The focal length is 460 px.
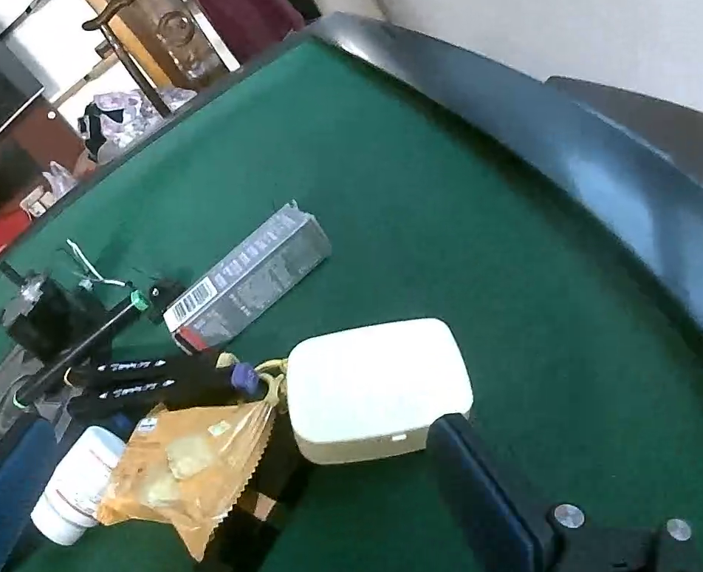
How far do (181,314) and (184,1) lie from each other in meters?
1.105

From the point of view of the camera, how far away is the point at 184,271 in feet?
1.004

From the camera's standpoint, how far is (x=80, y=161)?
185.9 centimetres

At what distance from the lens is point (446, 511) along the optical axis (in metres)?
0.139

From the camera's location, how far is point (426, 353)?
0.155 metres

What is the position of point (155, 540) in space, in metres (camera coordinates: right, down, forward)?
(-0.083, 0.118, 0.171)

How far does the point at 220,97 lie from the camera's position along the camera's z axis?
54.4 centimetres

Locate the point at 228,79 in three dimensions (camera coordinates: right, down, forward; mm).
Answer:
(-161, -294, 583)

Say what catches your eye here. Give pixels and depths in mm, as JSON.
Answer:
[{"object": "grey box", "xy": [254, 276], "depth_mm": 224}, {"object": "orange snack bag", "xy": [187, 472], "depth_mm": 141}, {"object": "cream case", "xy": [376, 391], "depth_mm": 146}, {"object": "white bottle", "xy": [77, 491], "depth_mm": 165}]

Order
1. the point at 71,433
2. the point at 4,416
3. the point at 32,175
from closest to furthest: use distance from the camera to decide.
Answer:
the point at 71,433 → the point at 4,416 → the point at 32,175

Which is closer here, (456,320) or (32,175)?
(456,320)

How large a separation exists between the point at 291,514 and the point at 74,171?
219.1 centimetres

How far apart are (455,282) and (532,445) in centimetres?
8.2

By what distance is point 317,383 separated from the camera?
0.498 ft

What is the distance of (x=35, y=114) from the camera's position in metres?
1.690

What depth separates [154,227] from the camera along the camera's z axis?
14.80 inches

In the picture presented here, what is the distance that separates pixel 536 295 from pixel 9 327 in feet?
1.100

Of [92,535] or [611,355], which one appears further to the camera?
[92,535]
